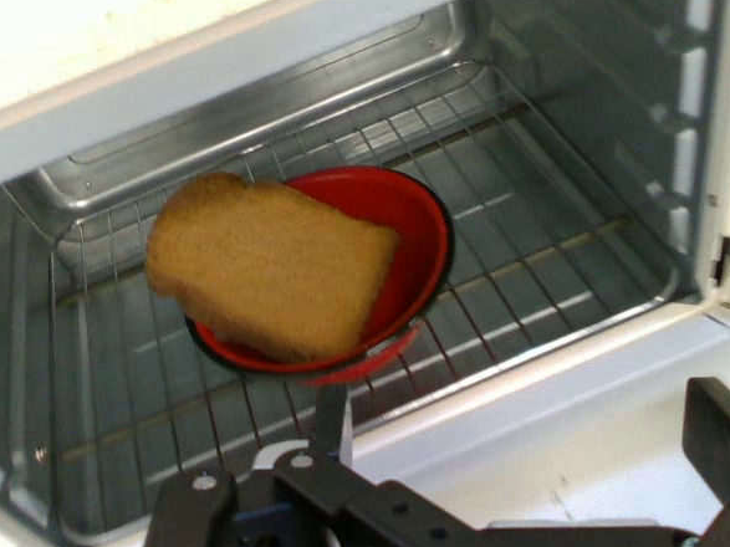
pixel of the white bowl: Not found
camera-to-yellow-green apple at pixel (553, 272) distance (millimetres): Not in view
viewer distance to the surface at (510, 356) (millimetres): 452
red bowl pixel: (415, 240)
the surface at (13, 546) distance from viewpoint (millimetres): 378
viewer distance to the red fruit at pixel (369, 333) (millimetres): Not found
